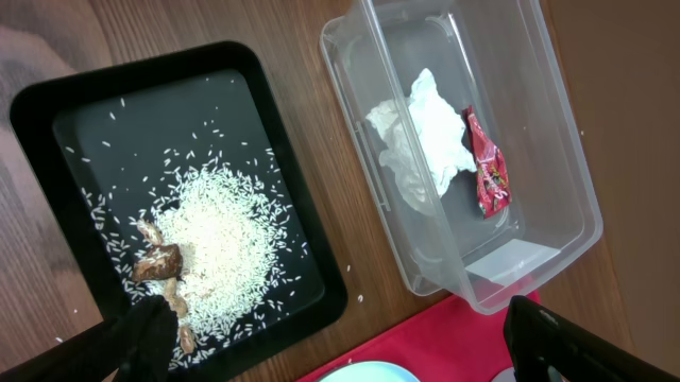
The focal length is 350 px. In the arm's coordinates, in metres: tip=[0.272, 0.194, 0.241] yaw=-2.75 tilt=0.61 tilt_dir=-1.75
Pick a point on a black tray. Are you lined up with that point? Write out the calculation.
Black tray: at (60, 118)
Spot straight below the gripper: (247, 236)
Error right in the picture ≈ -0.154 m
Error up in the picture ≈ 0.103 m
Picture right, in the arm's axes = (cos(yaw), sin(yaw)) = (cos(-2.75), sin(-2.75)) = (-0.924, -0.382)
Picture up, in the arm's axes = (-sin(yaw), cos(yaw)) = (0.382, -0.924)
Move = error right × picture right + error up × picture up = -0.154 × (-0.924, -0.382) + 0.103 × (0.382, -0.924) = (0.182, -0.036) m
Goal = tip + move = (0.272, 0.194) + (0.182, -0.036) = (0.454, 0.158) m
Distance to move = √(0.182² + (-0.036)²) = 0.186 m
Lined up (within 0.02 m)? 0.186 ≥ 0.02, so no
